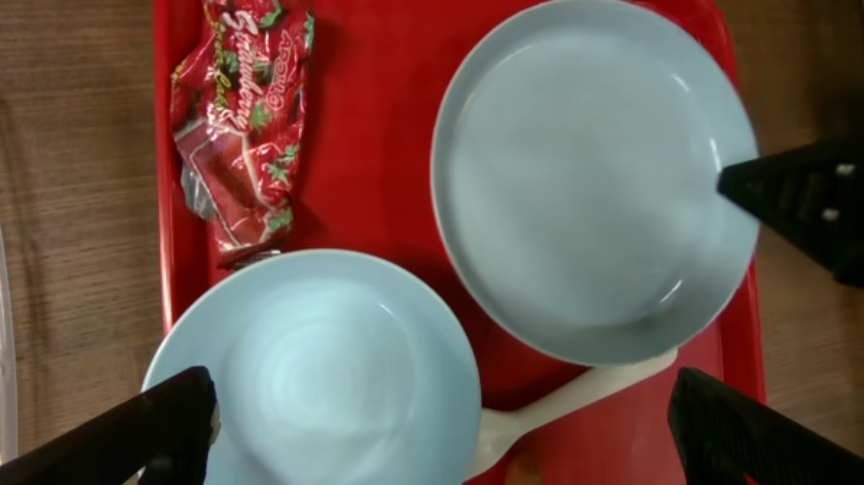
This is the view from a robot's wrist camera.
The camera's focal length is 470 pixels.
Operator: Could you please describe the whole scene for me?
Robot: A red tray sits on a brown wood-grain surface, holding two pale round dishes, a white utensil and a red packet with strawberry pictures on it. Black gripper parts reach in from the edges, and one of them is at the rim of the upper right dish.
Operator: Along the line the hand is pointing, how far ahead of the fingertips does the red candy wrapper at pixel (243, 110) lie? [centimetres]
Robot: 13.1
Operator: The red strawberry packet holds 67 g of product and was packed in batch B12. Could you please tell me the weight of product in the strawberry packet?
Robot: 67 g
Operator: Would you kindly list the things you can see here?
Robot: I can see a red tray, two pale round dishes, a white utensil, a red strawberry packet, black gripper parts and a wood-grain surface.
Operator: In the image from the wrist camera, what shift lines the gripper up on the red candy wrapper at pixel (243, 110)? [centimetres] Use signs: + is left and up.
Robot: (+8.7, +2.9)
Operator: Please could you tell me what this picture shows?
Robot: It shows a view from above of pale dishes, a white utensil and a strawberry-themed packet on a red tray, with black gripper parts at the edges.
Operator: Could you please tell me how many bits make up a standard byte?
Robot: Eight bits
